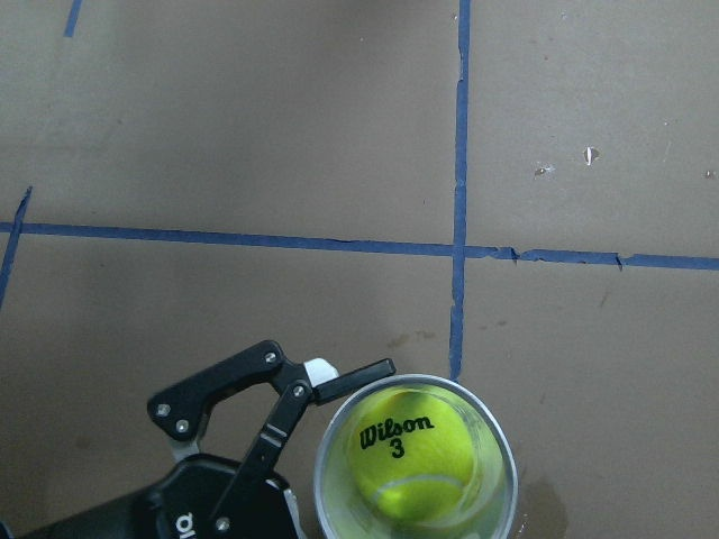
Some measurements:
The point at (579, 435) lies at roughly 383mm from the camera.
The point at (17, 519) lies at roughly 403mm from the camera.
The point at (339, 119) lies at roughly 468mm from the camera.
The point at (511, 475) lies at roughly 208mm from the camera.
The point at (293, 21) lies at roughly 500mm from the camera.
The point at (649, 247) lies at roughly 414mm from the camera.
Going straight from the point at (579, 435) to the point at (125, 175) covers 439mm.
Seen from the camera, the point at (125, 175) lies at a depth of 473mm.
